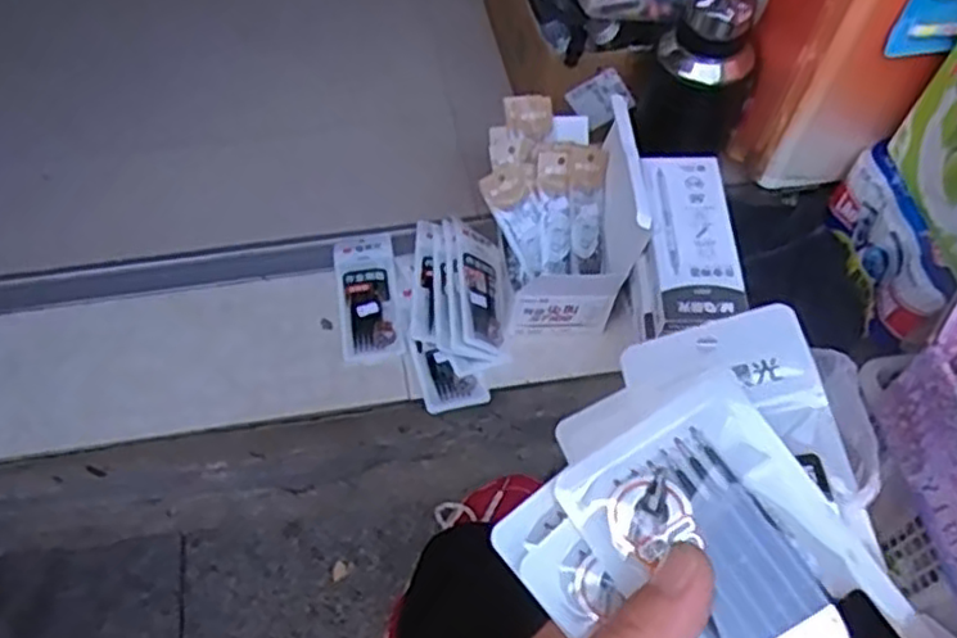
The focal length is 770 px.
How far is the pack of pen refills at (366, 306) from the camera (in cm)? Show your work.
Edges: (361, 237), (373, 362)
True size ≈ 13.4 cm
Size in the image = √((373 - 361)² + (362 - 237)²) = 126 px
Depth = focal length · true size / size in the image = 770 · 13.4 / 126 = 81.9 cm
